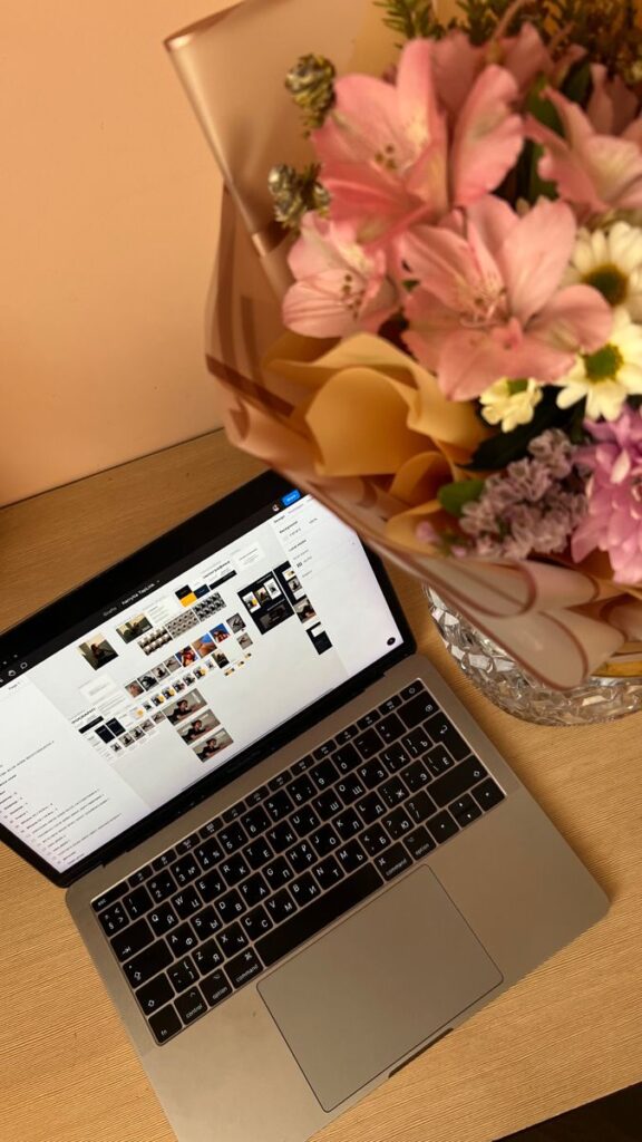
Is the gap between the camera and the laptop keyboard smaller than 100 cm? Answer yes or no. Yes.
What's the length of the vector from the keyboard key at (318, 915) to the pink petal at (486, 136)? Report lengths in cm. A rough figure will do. About 48 cm.
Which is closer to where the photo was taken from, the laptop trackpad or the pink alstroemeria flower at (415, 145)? The pink alstroemeria flower.
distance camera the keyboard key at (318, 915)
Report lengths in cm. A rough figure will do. About 75 cm.
